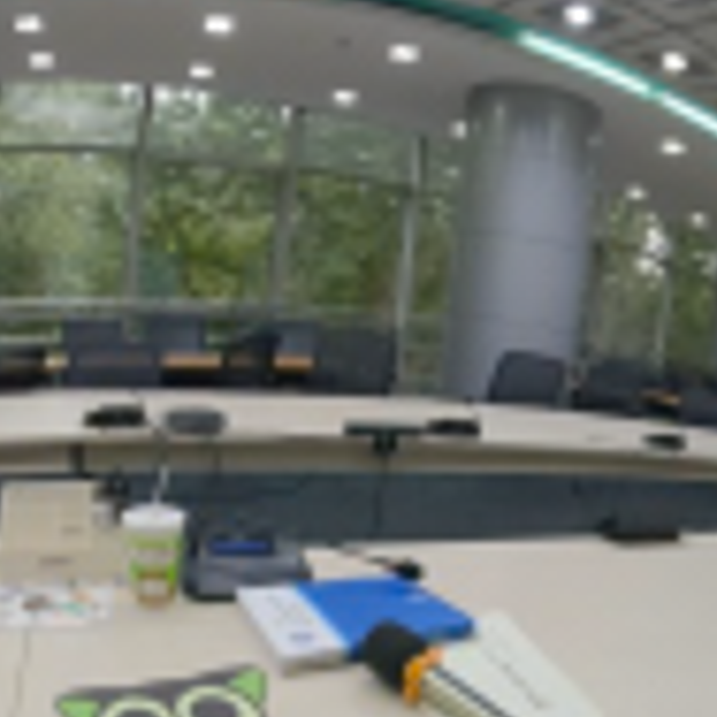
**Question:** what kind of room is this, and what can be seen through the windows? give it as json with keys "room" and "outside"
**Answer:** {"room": "conference room", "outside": "green trees"}

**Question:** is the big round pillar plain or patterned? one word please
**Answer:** plain

**Question:** Figure out whether the large pale table at 652,659 or pixel 87,171 is nearer the camera.
**Answer:** large pale table at 652,659

**Question:** Need depth of pixel 408,186 from the camera. Use centimetres. Number only.
**Answer:** 637

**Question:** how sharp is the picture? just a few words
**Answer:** blurry and low-res all over

**Question:** Which is nearest the camera out of pixel 209,438 and pixel 614,392?
**Answer:** pixel 209,438

